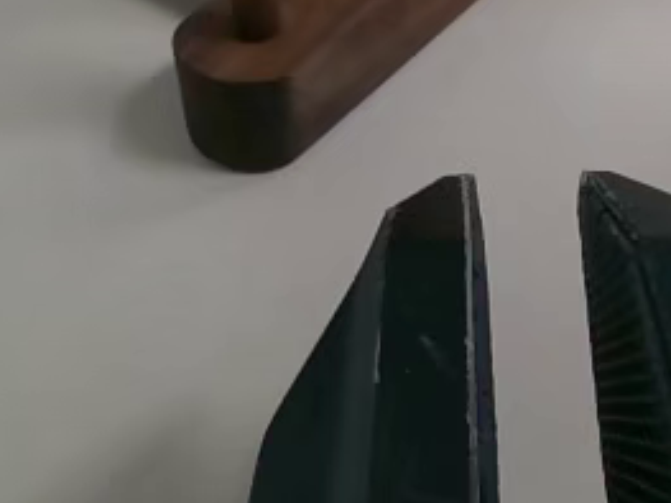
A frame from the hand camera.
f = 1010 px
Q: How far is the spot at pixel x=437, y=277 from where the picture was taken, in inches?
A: 3.0 inches.
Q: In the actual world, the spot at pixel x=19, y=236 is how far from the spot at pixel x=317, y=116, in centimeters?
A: 5.1 centimeters.
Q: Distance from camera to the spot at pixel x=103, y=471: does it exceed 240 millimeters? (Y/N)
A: N.
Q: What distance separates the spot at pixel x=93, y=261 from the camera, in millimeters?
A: 164 millimeters.
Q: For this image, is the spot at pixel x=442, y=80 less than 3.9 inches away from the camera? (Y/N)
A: N.
